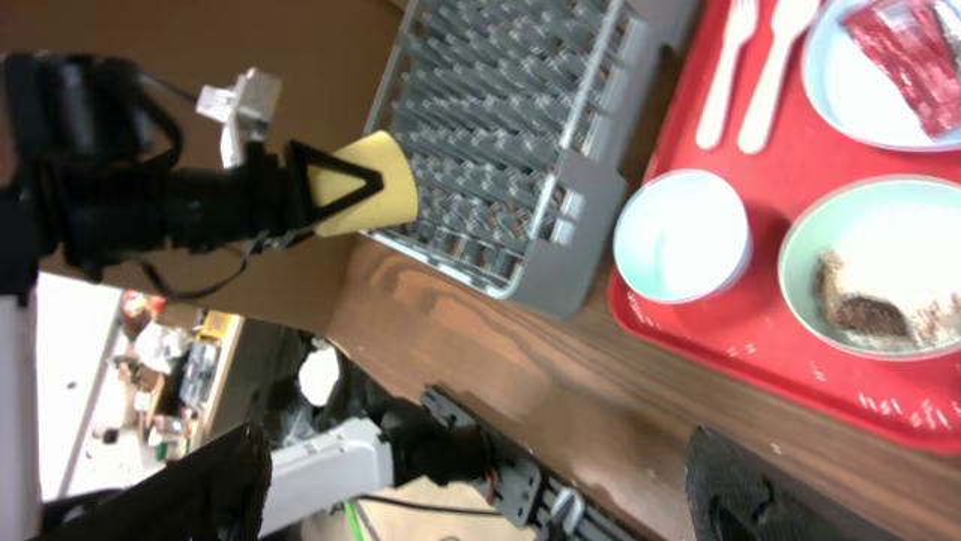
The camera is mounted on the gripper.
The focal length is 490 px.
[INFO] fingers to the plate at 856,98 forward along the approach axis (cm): 33
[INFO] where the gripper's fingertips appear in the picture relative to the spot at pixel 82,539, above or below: above
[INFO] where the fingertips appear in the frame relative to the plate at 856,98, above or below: below
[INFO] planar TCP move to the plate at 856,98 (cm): right: 30, up: 4
